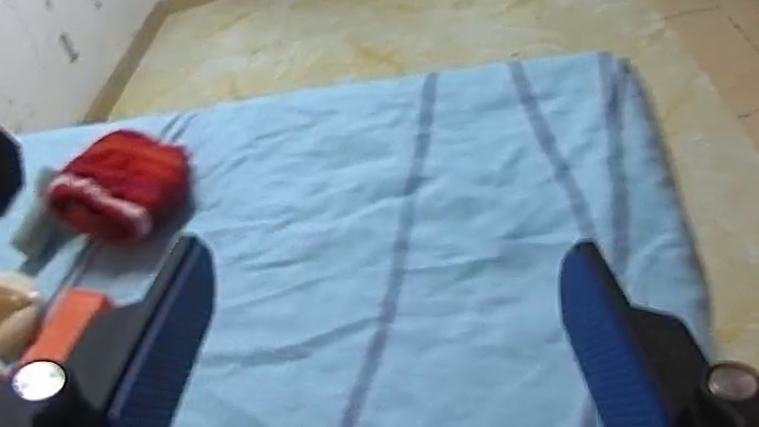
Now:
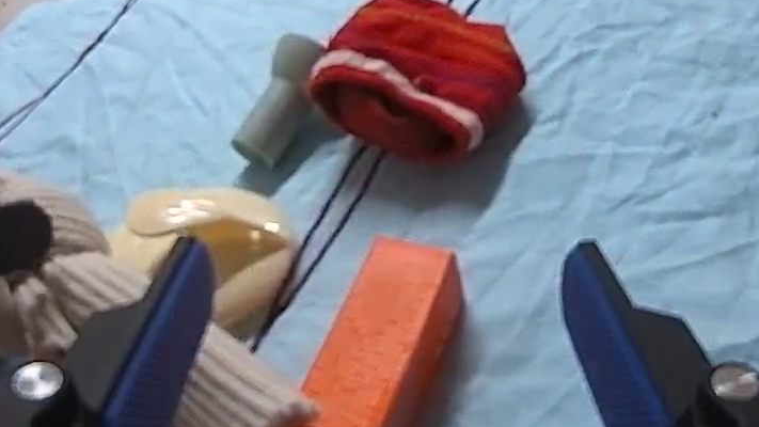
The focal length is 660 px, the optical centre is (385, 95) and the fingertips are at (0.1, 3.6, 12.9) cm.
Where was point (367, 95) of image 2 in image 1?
[78, 203]
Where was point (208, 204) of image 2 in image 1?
out of view
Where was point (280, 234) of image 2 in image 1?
[34, 297]
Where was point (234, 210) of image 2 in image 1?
[5, 283]
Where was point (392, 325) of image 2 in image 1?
[63, 341]
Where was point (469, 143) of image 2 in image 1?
[140, 229]
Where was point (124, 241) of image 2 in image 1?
out of view
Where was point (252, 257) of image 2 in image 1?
[12, 311]
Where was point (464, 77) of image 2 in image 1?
[144, 185]
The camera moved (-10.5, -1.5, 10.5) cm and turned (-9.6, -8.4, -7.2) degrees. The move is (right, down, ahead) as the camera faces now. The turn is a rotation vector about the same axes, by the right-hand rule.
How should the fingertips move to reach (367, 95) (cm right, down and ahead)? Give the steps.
In image 1: (78, 203)
Lens distortion: too large to triangulate
Depth ≈ 21.9 cm
Right of the camera = (x − centre x) × depth / focal length = (367 − 385) × 21.9 / 660 = -0.6 cm
Down from the camera = (y − centre y) × depth / focal length = (95 − 95) × 21.9 / 660 = 0.0 cm
Offset = (right, down, depth) − fingertips = (-0.6, 0.0, 21.9) − (0.1, 3.6, 12.9) = (-0.7, -3.6, 9.0) cm
Would the fingertips close on that exact spot? no
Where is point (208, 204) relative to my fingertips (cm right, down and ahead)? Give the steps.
In image 1: out of view, so can't triangulate
Depth ≈ 19.9 cm
Right of the camera ≈ -5.5 cm
Down from the camera ≈ 3.4 cm
Offset = (right, down, depth) − fingertips = (-5.5, 3.4, 19.9) − (0.1, 3.6, 12.9) = (-5.6, -0.2, 7.0) cm
Would the fingertips close on that exact spot? no
